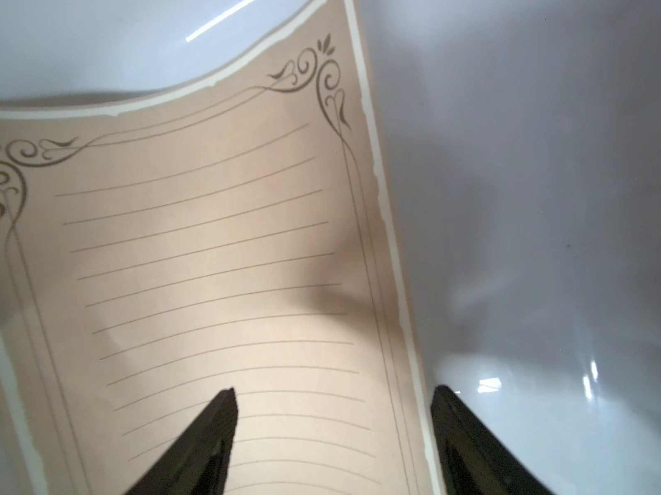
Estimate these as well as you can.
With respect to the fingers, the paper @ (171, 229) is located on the left.
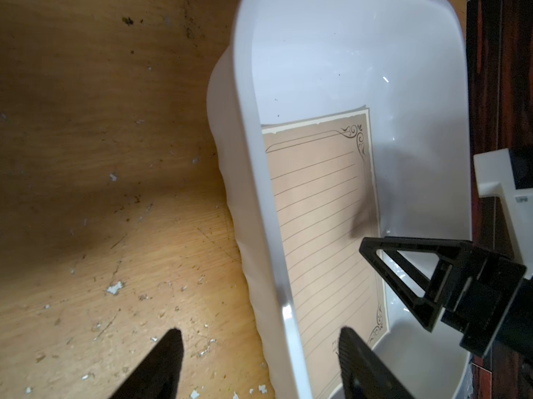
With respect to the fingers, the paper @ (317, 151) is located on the right.
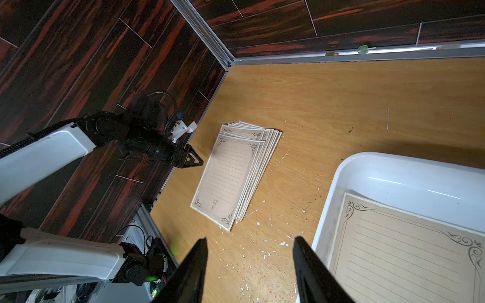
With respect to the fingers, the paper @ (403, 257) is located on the right.
